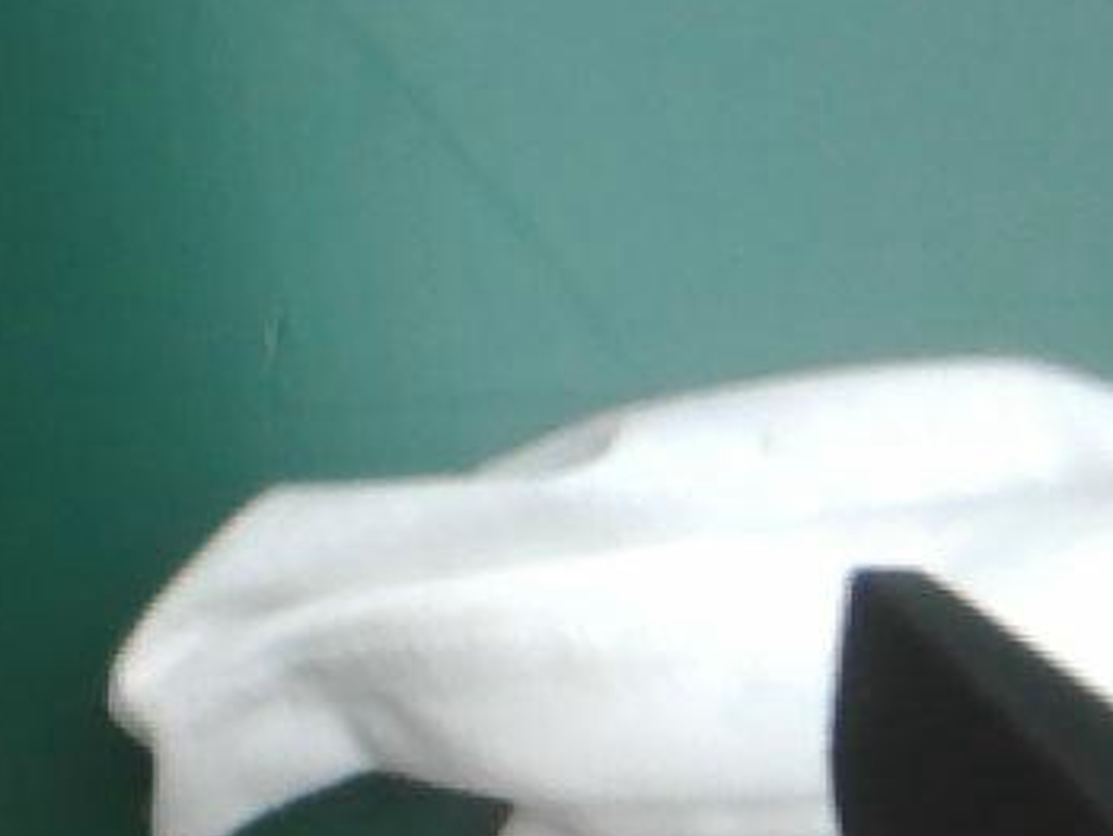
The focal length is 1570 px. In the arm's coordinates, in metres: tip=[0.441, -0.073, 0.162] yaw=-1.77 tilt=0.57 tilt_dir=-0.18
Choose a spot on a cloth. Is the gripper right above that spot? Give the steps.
Cloth: at (585, 630)
Going straight down, the gripper lands at: (370, 645)
Error right in the picture ≈ 0.029 m
Error up in the picture ≈ 0.001 m
Picture right, in the arm's axes = (cos(yaw), sin(yaw)) = (cos(-1.77), sin(-1.77)) = (-0.198, -0.980)
Picture up, in the arm's axes = (-sin(yaw), cos(yaw)) = (0.980, -0.198)
Move = error right × picture right + error up × picture up = 0.029 × (-0.198, -0.980) + 0.001 × (0.980, -0.198) = (-0.005, -0.029) m
Goal = tip + move = (0.441, -0.073) + (-0.005, -0.029) = (0.436, -0.102) m
Length of the move = √((-0.005)² + (-0.029)²) = 0.029 m
Lined up (within 0.02 m)? 0.029 ≥ 0.02, so no
